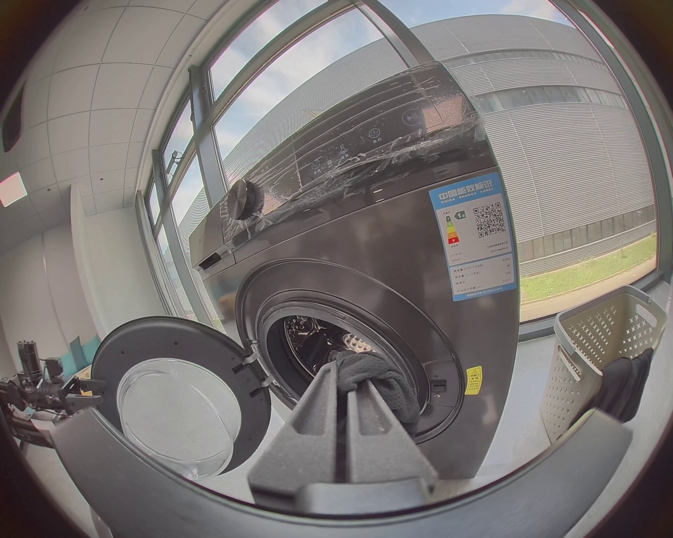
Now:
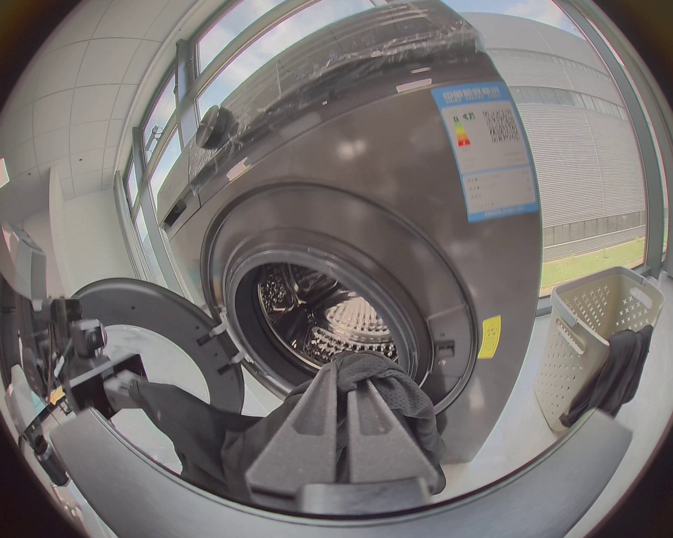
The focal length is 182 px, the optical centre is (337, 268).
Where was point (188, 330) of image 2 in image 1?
[225, 360]
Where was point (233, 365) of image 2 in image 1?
[263, 388]
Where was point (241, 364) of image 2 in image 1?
[269, 387]
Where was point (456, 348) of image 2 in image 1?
[448, 386]
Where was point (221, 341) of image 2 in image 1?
[252, 369]
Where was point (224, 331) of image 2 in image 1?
[255, 360]
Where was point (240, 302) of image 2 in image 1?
[271, 339]
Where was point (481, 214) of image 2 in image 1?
[463, 295]
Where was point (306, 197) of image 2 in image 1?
[326, 273]
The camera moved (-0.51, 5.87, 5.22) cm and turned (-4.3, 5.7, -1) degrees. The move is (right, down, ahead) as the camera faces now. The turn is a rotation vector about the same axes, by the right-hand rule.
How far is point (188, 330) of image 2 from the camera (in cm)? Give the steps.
In image 1: (225, 360)
Lens distortion: too large to triangulate
Depth by eye ~ 27.7 cm
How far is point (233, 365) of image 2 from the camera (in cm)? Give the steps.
In image 1: (263, 388)
Lens distortion: too large to triangulate
Depth by eye ~ 33.2 cm
